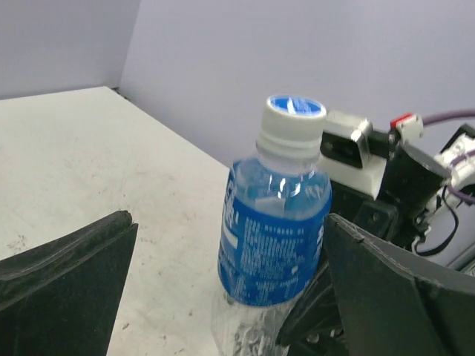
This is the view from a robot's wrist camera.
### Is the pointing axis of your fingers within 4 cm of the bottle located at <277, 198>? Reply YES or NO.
YES.

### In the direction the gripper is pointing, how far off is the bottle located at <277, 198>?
1.3 cm.

